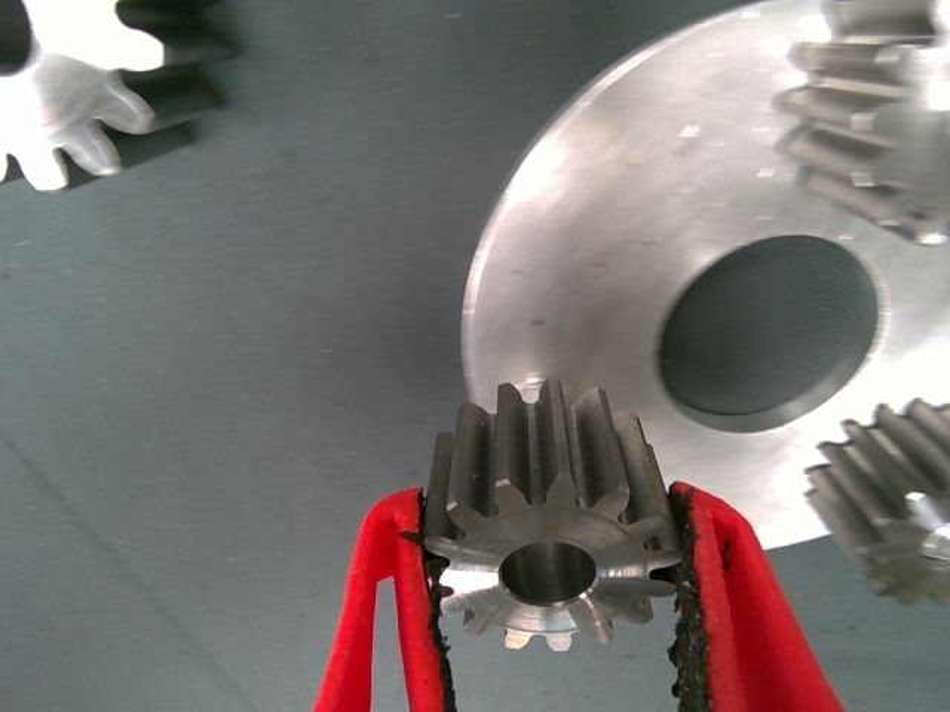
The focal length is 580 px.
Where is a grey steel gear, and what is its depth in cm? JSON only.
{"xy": [549, 527], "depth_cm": 8.3}
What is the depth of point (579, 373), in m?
0.136
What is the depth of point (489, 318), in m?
0.128
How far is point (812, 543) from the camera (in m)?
0.173
